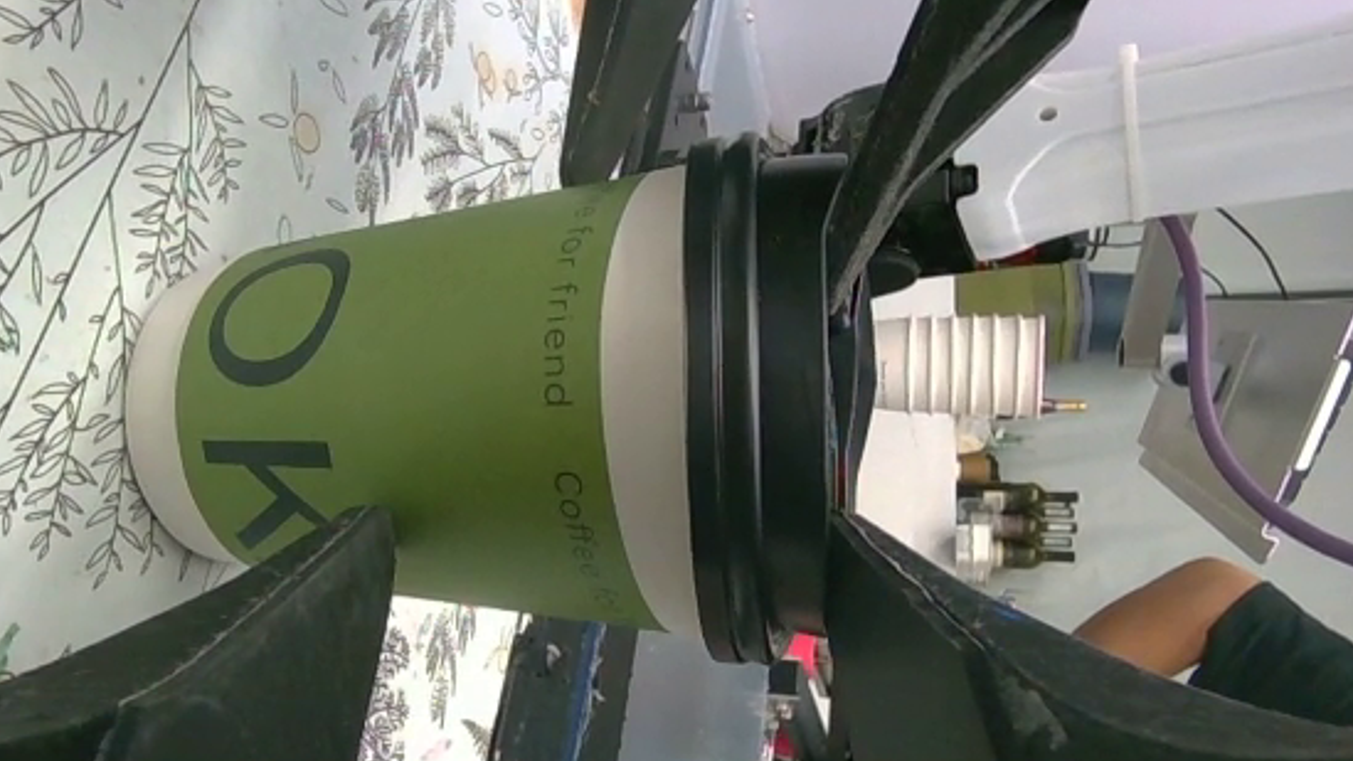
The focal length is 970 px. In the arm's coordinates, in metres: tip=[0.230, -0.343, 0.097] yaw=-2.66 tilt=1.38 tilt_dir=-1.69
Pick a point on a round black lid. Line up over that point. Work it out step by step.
Round black lid: at (750, 405)
Where the gripper would land: (206, 519)
Gap right in the picture ≈ -0.013 m, ignoring height (the point only appears right of the landing spot because of the viewpoint)
Gap up in the picture ≈ 0.018 m
Picture right, in the arm's axes = (cos(yaw), sin(yaw)) = (cos(-2.66), sin(-2.66)) = (-0.886, -0.463)
Picture up, in the arm's axes = (-sin(yaw), cos(yaw)) = (0.463, -0.886)
Move = gap right * picture right + gap up * picture up = -0.013 * (-0.886, -0.463) + 0.018 * (0.463, -0.886) = (0.020, -0.010) m
Target = tip + move = (0.230, -0.343) + (0.020, -0.010) = (0.250, -0.353) m
Length of the move = sqrt(0.020^2 + (-0.010)^2) = 0.022 m
Lined up before moving (within 0.02 m)? 0.022 >= 0.02, so no
